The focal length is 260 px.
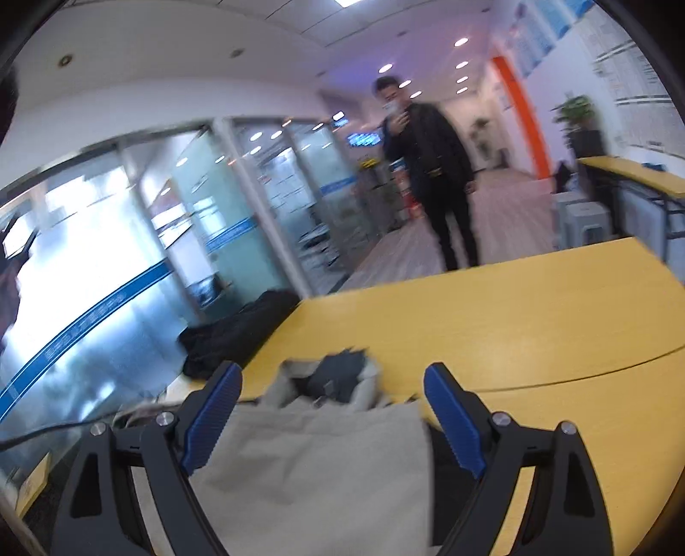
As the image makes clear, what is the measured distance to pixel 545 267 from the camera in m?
0.45

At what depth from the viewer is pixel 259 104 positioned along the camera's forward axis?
95.41 inches

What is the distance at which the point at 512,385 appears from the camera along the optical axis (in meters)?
0.28

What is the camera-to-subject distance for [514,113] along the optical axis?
2.99m

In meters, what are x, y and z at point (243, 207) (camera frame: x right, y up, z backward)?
(-0.819, 0.784, -2.228)

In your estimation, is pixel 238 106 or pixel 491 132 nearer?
pixel 238 106

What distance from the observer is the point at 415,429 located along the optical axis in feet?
0.89

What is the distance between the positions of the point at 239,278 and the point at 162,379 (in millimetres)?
1447

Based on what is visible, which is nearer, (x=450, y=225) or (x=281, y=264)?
(x=450, y=225)

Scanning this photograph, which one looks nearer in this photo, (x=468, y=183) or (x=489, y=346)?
(x=489, y=346)

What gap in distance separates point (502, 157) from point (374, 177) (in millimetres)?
3384

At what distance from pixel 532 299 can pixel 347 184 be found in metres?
3.76

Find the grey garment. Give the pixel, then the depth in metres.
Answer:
(317, 462), 0.287 metres

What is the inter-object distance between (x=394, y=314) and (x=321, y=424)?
33.9 centimetres

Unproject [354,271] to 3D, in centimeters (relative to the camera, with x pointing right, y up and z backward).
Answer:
(27.6, 27.1, -337.6)

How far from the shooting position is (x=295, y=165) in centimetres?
295.9

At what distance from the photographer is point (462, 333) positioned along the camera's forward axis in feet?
1.41

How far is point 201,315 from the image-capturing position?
1.65 m
